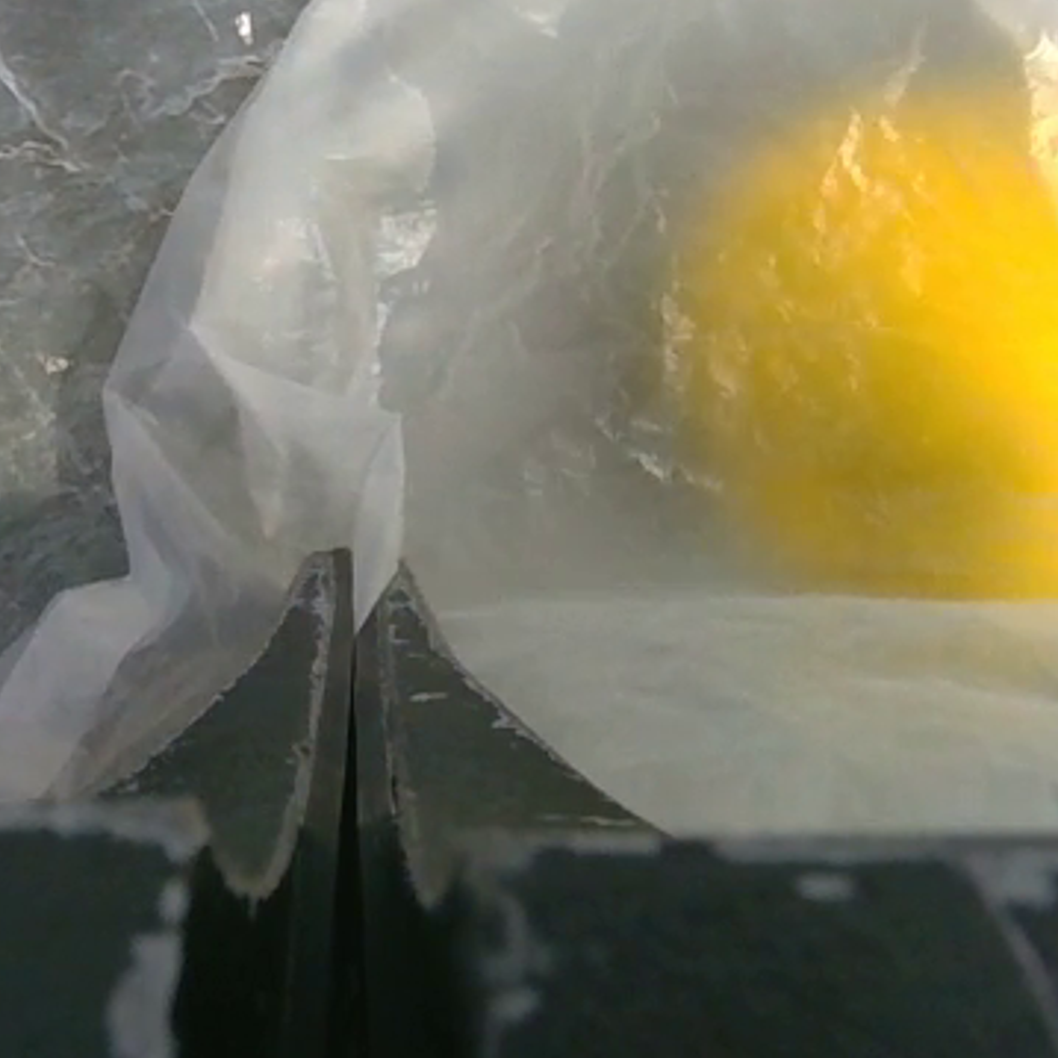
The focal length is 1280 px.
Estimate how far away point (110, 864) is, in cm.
3.3
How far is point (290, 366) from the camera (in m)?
0.15
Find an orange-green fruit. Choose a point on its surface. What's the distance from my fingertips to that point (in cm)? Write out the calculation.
Where the fingertips would meet: at (357, 584), depth ≈ 14.9 cm
Orange-green fruit: at (956, 355), depth ≈ 18.9 cm
Forward = object depth - fingertip depth = 18.9 - 14.9 = 4.0 cm
Right of the fingertips ≈ 8.8 cm
Down from the fingertips ≈ -2.9 cm
Distance = √(forward² + right² + down²) = √(4.0² + 8.8² + (-2.9)²) = 10.1 cm
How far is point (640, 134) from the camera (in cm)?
17.2
